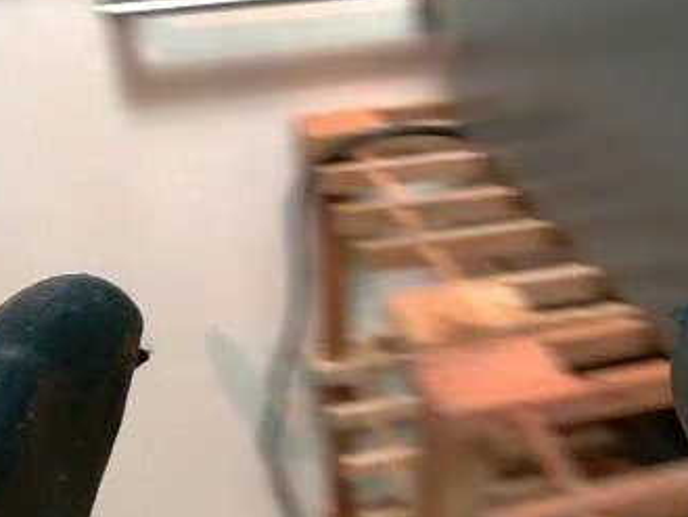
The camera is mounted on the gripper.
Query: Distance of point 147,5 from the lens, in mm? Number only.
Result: 471
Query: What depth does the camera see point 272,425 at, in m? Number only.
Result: 0.673
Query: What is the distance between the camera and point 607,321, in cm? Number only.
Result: 33.5
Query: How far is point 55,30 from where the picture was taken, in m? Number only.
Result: 0.473
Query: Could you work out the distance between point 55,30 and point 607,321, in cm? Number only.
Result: 33.6
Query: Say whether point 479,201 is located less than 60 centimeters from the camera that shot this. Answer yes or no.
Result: yes
